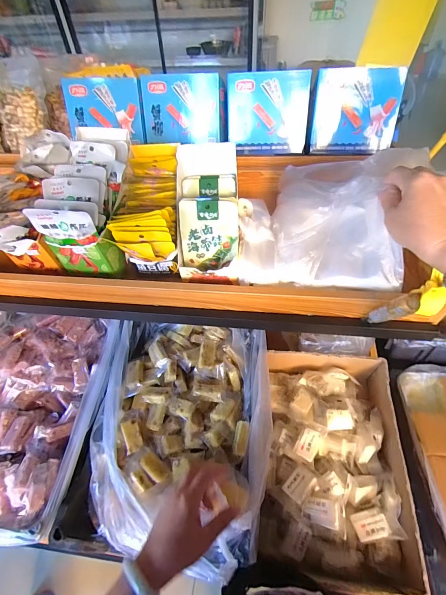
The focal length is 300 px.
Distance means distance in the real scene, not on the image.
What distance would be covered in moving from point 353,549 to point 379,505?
9.2 centimetres

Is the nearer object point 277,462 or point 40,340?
point 277,462

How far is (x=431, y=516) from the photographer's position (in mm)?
600

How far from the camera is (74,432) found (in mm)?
637

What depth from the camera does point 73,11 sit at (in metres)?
1.976

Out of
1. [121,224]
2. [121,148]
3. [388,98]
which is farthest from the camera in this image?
[388,98]

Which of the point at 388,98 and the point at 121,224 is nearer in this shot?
the point at 121,224

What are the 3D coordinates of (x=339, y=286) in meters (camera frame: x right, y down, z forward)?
(0.180, -0.018, 0.470)

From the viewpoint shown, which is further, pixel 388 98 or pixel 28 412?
pixel 28 412

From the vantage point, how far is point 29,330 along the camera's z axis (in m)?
0.795

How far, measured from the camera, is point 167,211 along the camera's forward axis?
0.461 metres

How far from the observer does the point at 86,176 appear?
0.495 metres

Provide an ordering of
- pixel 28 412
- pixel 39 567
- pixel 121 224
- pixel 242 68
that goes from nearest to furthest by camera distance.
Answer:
pixel 121 224
pixel 28 412
pixel 39 567
pixel 242 68

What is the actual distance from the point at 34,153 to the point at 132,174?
184mm

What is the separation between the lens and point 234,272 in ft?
1.604

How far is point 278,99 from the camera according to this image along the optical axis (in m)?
0.619

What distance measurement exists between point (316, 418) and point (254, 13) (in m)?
2.217

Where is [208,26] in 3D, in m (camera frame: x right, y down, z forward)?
(-0.100, -1.807, 2.027)

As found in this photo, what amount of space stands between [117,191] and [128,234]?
0.114 meters

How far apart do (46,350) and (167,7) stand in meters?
2.269

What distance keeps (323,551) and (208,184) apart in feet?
2.332

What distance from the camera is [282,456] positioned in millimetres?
674

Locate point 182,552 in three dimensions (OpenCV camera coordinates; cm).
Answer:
(-5.0, 31.2, 37.3)
